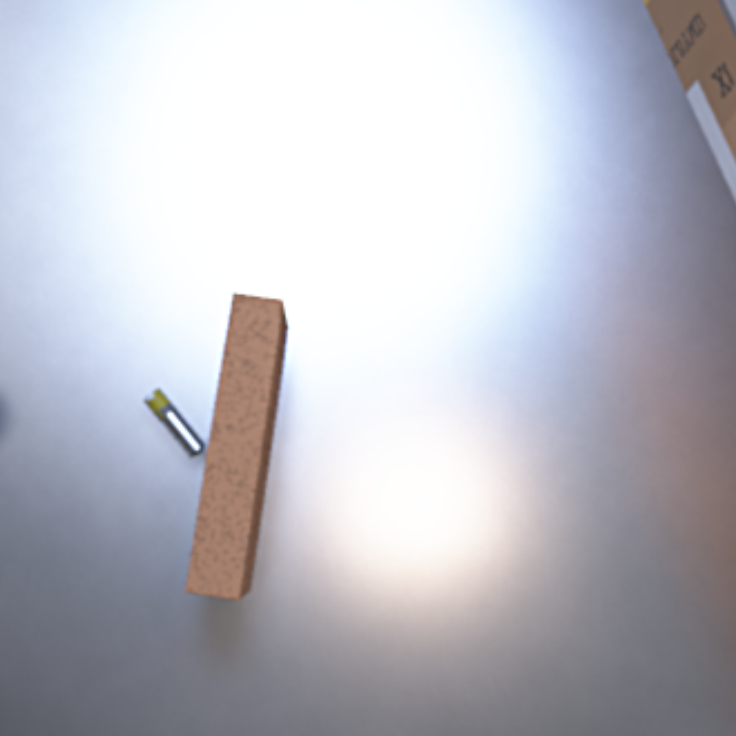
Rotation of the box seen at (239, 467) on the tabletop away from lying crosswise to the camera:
82 degrees
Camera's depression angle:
80 degrees
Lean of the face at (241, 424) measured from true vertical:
90 degrees
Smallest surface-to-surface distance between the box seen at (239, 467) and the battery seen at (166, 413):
0.6 in
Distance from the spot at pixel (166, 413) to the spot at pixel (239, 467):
5.1 in
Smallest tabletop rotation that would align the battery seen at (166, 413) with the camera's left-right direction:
50 degrees
